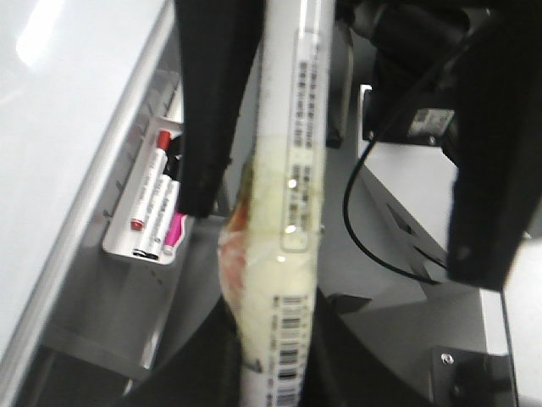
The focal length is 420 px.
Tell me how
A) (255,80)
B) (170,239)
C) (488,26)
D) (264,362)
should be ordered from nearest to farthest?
(264,362) < (488,26) < (255,80) < (170,239)

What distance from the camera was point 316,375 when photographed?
74 millimetres

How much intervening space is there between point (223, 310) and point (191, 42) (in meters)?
0.058

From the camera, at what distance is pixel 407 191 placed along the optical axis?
0.504m

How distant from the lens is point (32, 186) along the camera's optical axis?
331 mm

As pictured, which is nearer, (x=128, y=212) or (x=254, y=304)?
(x=254, y=304)

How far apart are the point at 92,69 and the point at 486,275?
1.263 feet

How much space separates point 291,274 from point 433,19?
0.383m

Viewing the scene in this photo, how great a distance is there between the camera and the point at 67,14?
38.0 centimetres

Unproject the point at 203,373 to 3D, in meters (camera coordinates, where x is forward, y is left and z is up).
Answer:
(0.069, 0.011, -0.031)

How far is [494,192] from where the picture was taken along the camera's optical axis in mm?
91

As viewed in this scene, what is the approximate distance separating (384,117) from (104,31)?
0.311m

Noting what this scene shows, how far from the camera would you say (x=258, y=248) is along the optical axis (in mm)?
84

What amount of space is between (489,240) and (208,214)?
62mm

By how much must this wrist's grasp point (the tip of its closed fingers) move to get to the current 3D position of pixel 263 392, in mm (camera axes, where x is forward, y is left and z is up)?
(-34, 1, -7)

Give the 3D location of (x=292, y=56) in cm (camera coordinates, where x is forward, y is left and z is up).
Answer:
(8.5, -0.4, 2.6)

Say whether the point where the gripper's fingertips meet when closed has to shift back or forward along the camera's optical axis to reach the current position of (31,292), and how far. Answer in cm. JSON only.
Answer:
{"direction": "forward", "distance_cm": 20.0}

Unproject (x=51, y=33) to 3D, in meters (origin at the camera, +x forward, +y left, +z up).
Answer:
(0.365, 0.190, 0.132)

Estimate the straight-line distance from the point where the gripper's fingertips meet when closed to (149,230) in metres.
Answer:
0.415

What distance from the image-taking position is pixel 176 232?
50.4 centimetres

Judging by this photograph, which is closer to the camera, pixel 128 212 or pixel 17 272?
pixel 17 272

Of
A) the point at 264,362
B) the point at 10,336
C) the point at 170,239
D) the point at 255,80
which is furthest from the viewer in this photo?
the point at 170,239

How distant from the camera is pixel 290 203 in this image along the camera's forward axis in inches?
3.29

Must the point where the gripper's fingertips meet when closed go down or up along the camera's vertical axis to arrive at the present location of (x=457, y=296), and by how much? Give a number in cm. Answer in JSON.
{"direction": "down", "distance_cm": 7.9}

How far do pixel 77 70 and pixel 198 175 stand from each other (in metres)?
0.341

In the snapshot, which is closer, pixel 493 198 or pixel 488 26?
pixel 493 198

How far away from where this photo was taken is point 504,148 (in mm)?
91
